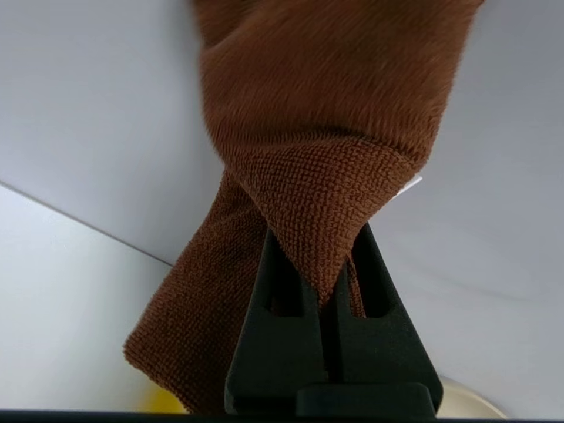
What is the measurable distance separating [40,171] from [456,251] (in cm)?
37.3

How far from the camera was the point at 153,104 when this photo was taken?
0.329 meters

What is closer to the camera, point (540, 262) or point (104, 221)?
point (540, 262)

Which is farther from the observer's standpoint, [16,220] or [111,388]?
[16,220]

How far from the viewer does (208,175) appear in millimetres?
341

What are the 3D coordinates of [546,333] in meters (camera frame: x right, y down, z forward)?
(0.205, 0.095, 0.295)

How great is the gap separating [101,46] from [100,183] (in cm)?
11.8

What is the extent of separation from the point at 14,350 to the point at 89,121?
0.198 meters

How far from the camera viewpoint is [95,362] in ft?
0.996

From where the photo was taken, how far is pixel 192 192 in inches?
13.66

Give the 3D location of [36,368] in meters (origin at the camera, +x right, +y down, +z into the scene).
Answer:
(-0.190, 0.121, 0.291)

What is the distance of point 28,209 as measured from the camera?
364 mm

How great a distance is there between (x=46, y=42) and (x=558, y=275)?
0.453 metres

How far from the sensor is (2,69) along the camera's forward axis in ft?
1.094

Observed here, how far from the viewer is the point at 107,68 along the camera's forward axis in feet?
1.064

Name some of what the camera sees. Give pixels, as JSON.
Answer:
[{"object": "cloth", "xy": [329, 279]}]

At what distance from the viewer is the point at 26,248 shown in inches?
13.45
